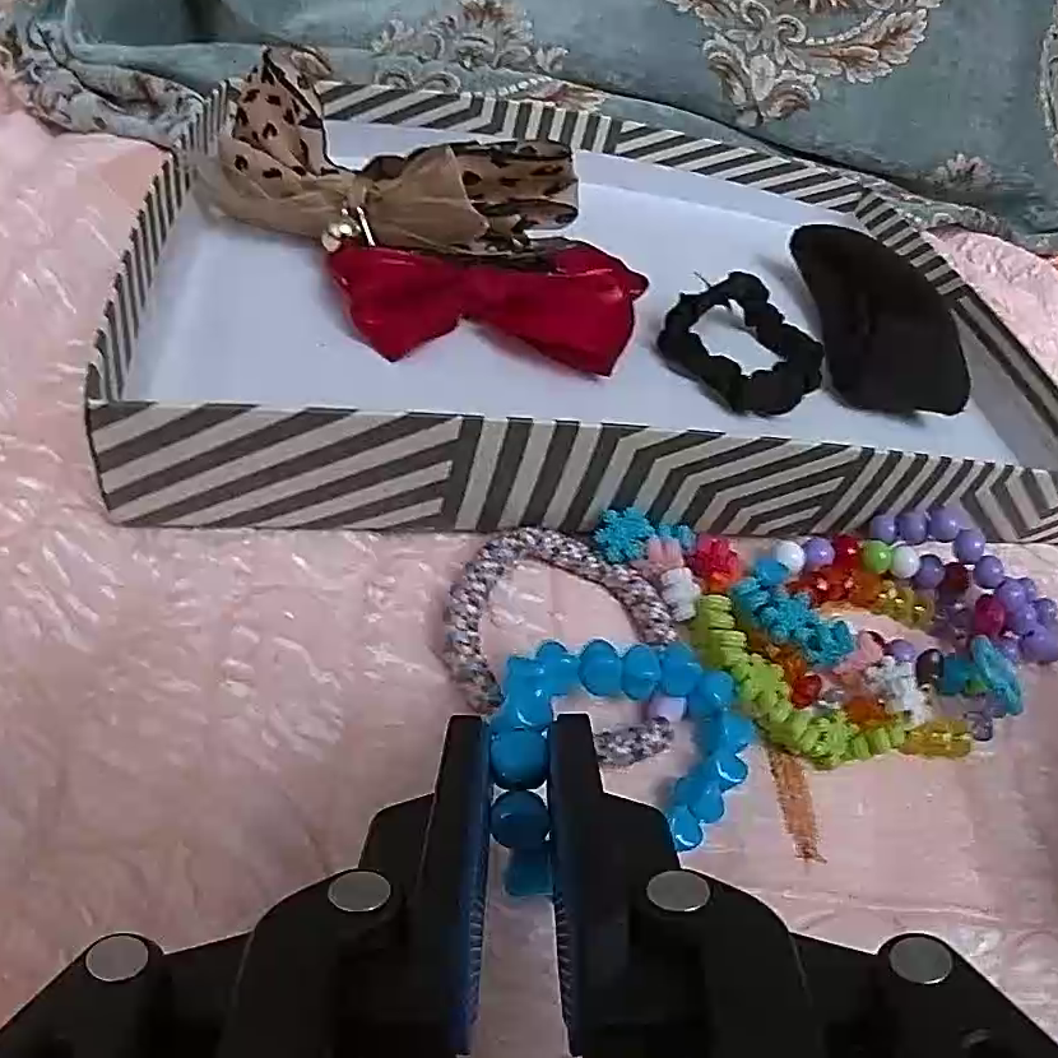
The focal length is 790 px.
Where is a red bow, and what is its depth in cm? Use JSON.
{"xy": [574, 311], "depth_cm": 23.6}
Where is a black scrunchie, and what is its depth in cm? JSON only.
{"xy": [765, 391], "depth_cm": 24.6}
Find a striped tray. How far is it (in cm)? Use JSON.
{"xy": [171, 460], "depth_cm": 15.0}
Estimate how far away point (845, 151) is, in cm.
42.7
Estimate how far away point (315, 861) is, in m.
0.124
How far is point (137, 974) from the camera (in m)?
0.063
